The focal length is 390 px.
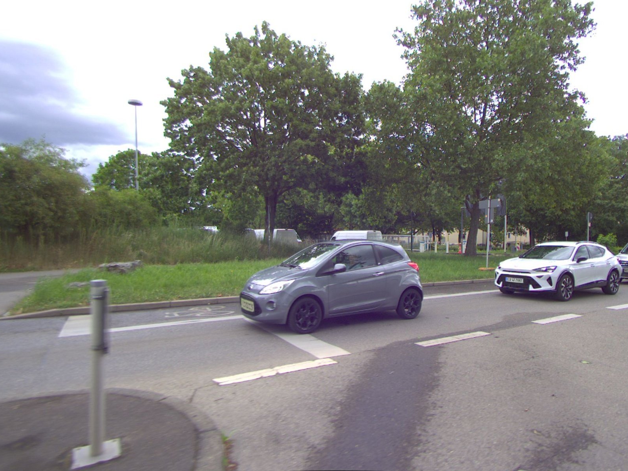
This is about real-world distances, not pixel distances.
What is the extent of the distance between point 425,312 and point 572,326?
2518 millimetres

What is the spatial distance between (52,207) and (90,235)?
162cm

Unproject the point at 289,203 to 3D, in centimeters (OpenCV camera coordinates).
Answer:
(-360, -455, 5848)

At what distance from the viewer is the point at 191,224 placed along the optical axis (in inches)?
790

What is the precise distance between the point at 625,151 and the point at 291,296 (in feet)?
216

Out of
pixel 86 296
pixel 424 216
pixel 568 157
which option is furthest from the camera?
pixel 424 216

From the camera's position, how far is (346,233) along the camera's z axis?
110 ft

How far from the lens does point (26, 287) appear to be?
963cm

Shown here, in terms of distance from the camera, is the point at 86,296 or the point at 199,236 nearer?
the point at 86,296

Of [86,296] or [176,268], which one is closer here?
[86,296]

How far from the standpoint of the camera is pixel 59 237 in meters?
15.1

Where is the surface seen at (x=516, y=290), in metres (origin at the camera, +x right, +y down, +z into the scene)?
(5.82, 1.51, 10.72)

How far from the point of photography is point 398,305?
7.28m

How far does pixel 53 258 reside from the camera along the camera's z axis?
14.2 metres

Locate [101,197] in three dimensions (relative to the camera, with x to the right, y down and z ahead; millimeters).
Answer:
(-9444, -1637, 17924)

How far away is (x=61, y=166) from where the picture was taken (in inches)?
612

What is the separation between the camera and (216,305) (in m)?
8.68

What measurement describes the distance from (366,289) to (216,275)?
5.22 m

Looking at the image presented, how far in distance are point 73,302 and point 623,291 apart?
13675 millimetres

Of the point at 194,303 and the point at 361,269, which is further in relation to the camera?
the point at 194,303

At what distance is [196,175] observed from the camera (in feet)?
67.5

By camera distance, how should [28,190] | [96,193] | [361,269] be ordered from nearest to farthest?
[361,269] < [28,190] < [96,193]

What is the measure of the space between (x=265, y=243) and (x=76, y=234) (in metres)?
9.13
